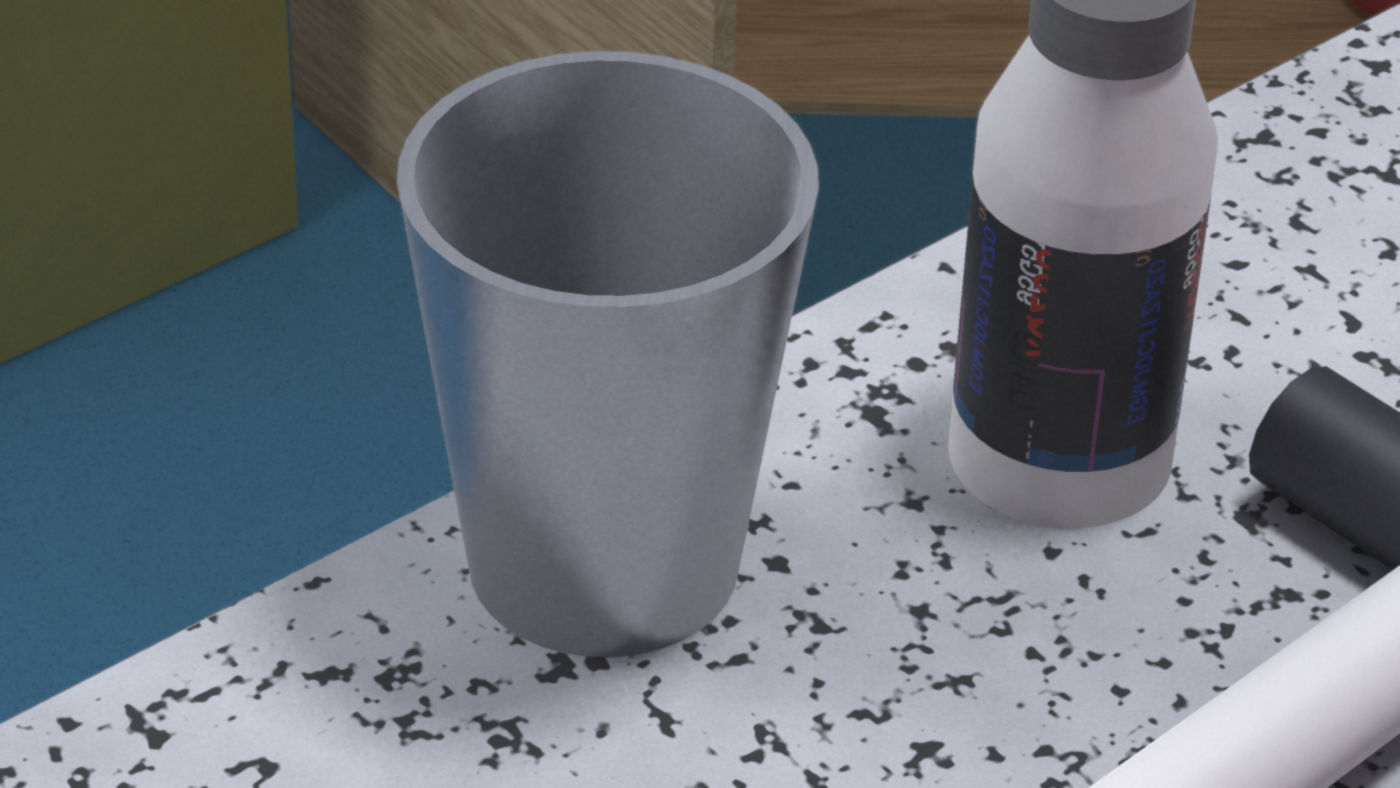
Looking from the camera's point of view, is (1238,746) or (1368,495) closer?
(1238,746)

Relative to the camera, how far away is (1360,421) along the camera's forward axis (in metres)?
0.732

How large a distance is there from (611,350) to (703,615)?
0.084 m

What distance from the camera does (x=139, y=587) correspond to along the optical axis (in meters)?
2.009

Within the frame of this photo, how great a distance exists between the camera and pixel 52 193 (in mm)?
2097

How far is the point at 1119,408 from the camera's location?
72.7cm

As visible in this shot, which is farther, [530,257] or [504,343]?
[530,257]

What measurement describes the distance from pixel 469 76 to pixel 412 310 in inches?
5.94

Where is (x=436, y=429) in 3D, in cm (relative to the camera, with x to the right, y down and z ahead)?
(-14.8, 2.0, 211.3)

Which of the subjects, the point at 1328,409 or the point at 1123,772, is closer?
the point at 1123,772

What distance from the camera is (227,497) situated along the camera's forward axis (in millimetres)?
2065

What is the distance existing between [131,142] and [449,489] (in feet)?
0.885

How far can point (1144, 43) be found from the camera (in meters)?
0.680

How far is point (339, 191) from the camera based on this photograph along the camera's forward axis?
2.277 m

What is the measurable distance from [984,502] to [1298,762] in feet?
0.342

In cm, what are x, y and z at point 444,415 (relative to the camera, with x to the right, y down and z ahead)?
(-4.7, 0.4, 69.4)

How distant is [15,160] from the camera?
81.34 inches
